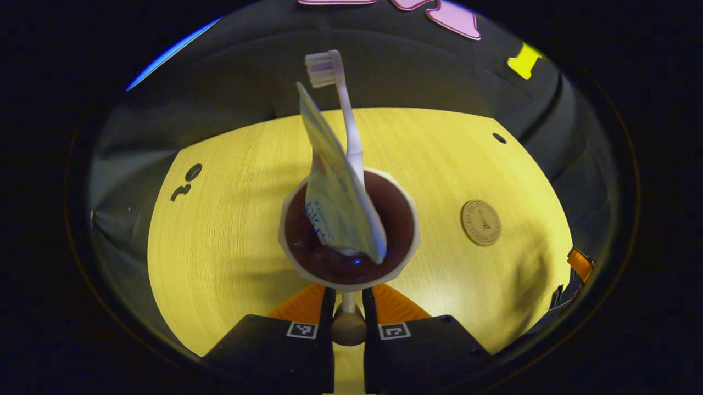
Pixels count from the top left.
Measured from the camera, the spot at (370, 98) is 31.7 cm away.
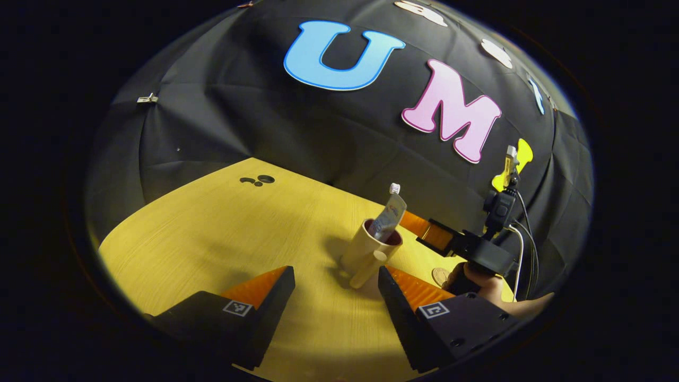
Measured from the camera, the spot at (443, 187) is 53.1 cm away.
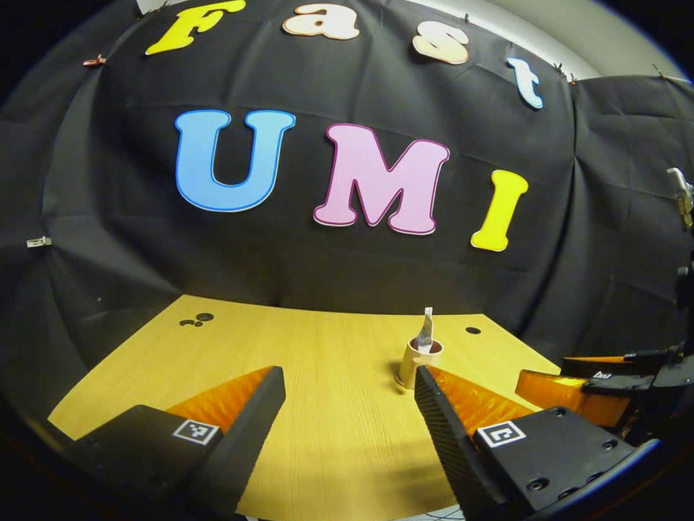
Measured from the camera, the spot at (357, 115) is 59.3 cm away.
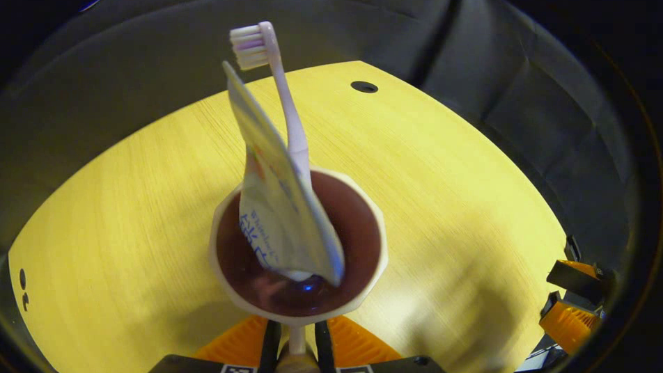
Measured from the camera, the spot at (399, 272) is 20.3 cm away.
